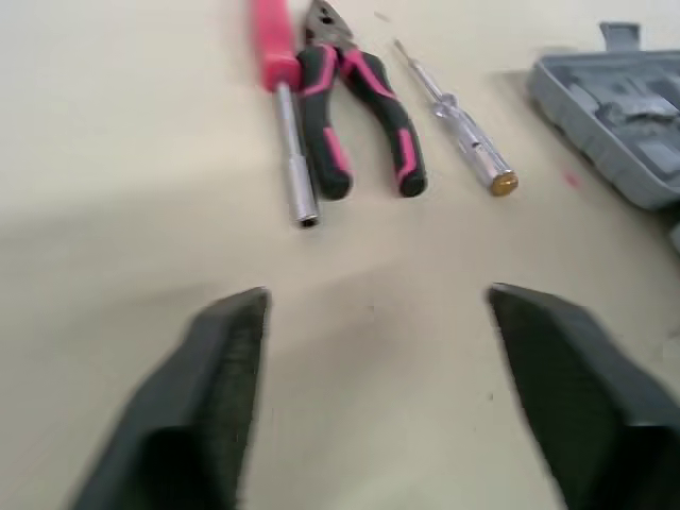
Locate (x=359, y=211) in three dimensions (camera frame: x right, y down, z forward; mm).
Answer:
(7, -19, 172)

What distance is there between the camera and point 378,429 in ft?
0.400

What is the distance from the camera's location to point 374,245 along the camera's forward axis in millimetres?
164

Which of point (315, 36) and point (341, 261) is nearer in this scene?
point (341, 261)

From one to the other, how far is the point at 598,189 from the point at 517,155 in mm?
47

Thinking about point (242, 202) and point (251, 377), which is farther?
point (242, 202)

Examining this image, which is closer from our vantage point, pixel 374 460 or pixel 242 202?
pixel 374 460

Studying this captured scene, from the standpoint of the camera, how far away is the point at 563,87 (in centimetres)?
22.9

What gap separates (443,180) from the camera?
0.196 m

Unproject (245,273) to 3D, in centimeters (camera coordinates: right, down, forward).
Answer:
(-3.3, 0.6, 14.4)

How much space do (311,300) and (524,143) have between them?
16.0 cm

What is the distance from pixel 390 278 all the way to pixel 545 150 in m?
0.138

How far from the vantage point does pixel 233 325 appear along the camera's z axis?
0.247 ft

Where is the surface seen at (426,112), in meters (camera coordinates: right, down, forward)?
(0.044, -0.077, 0.221)

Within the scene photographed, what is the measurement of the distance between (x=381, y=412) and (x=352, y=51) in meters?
0.174

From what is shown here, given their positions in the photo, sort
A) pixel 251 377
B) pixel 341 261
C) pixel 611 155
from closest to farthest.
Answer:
pixel 251 377
pixel 341 261
pixel 611 155

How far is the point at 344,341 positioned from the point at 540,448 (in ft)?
0.227

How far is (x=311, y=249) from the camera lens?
15.6 cm

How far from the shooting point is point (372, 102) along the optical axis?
203mm

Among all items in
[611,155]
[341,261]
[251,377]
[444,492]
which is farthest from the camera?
[611,155]

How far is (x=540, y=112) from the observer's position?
0.248m

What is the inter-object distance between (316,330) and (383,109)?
0.379 feet

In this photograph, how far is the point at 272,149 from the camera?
0.180 meters
